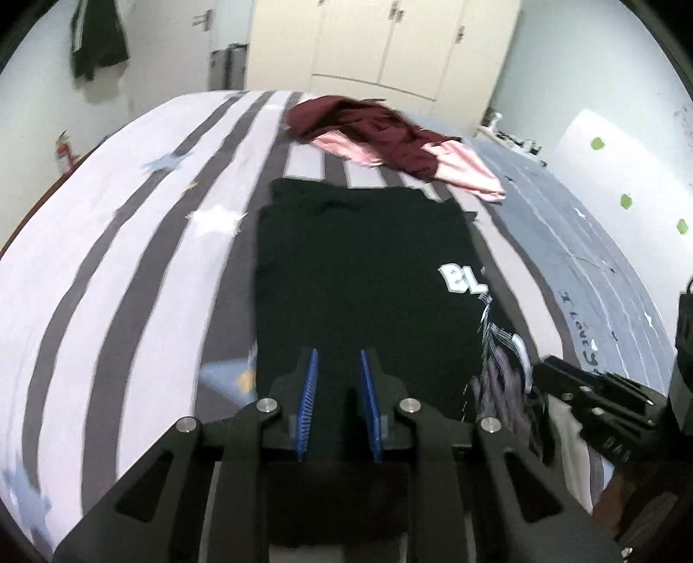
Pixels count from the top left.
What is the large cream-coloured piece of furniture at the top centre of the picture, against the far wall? A wardrobe with several doors
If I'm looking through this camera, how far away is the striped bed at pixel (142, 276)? 0.213 metres.
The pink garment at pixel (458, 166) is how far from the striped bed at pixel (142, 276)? 0.596 metres.
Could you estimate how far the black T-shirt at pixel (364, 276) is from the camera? 0.236 metres.
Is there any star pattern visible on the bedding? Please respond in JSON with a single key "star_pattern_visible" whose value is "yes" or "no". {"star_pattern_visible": "yes"}
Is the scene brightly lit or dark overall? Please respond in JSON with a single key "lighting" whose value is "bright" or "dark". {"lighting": "bright"}
